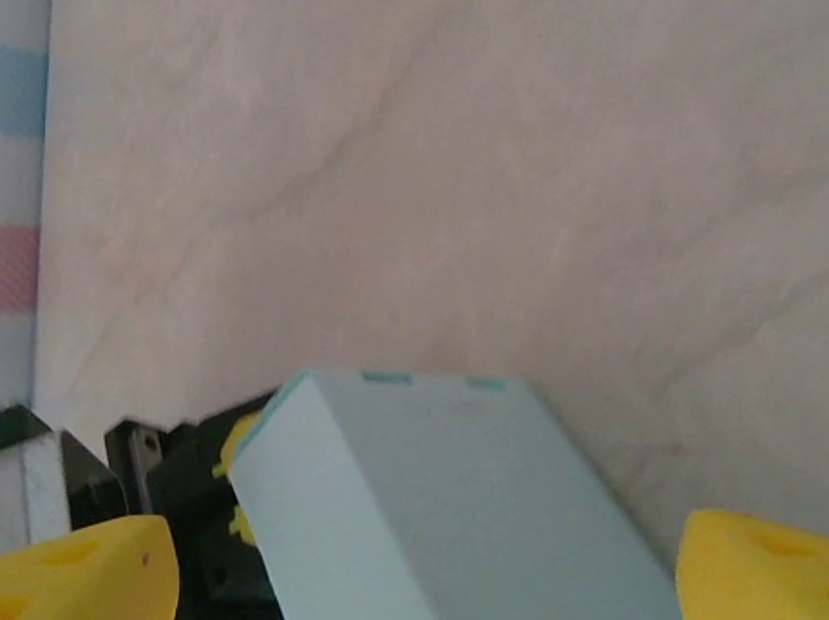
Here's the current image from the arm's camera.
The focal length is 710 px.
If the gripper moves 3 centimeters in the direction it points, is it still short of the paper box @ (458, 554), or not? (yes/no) yes
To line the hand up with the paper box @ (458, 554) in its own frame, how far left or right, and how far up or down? 0.9 centimeters to the right and 5.3 centimeters down
